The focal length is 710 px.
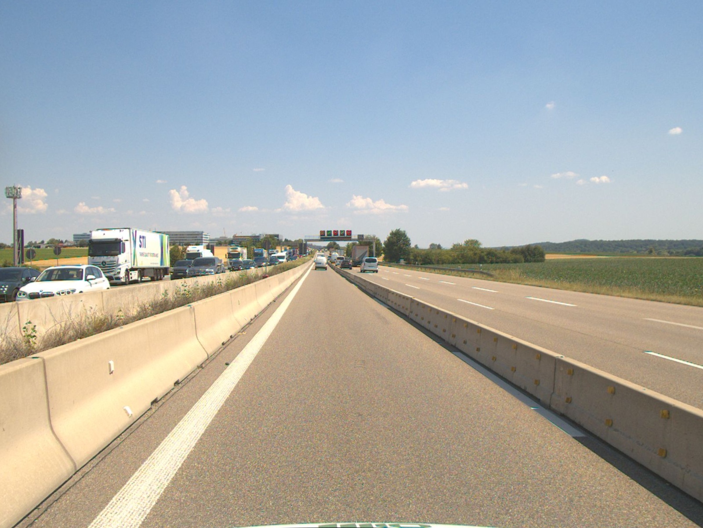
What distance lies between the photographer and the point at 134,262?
53699 millimetres

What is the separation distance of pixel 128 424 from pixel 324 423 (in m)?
1.81

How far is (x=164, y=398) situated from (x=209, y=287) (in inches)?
834

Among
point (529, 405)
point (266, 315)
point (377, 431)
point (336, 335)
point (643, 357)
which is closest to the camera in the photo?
point (377, 431)

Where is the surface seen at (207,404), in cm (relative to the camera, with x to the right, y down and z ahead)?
(-155, 143, 758)

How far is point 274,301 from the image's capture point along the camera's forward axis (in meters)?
26.2

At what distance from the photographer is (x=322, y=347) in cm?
1261

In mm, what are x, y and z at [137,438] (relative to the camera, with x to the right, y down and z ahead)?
(-1854, 1432, 6105)

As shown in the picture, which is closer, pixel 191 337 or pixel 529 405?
pixel 529 405

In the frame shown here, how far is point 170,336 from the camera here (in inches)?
352

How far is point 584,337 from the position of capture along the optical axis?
15210mm

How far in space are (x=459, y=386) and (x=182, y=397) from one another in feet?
11.1

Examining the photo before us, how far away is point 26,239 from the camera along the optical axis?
2128 inches

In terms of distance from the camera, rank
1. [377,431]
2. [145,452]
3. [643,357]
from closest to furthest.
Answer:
[145,452]
[377,431]
[643,357]

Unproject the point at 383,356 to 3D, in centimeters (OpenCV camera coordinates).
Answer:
(53, 144, 1166)

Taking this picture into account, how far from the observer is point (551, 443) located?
6181 millimetres

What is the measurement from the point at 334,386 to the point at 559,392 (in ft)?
8.73

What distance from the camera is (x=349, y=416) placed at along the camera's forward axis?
276 inches

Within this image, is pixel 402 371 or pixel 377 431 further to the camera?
pixel 402 371

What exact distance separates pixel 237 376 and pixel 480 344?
163 inches

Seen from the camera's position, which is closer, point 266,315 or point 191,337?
point 191,337

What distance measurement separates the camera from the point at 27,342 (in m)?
11.0

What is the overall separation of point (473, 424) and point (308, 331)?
9.02m
